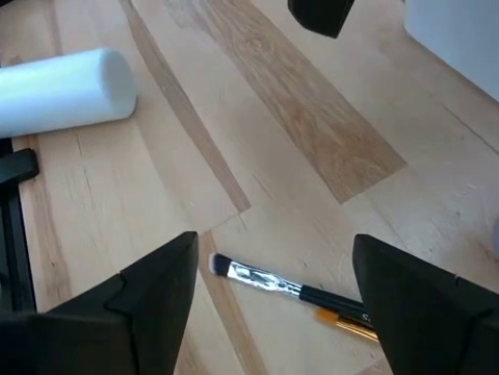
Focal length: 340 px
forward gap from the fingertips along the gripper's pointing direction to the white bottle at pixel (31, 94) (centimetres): 14.0
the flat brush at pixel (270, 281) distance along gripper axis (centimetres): 5.2
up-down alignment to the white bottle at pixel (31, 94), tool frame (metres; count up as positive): 0.036
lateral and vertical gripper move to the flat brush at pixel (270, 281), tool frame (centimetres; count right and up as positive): [0.3, -5.2]
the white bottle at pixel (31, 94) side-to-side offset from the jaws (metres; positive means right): -0.156
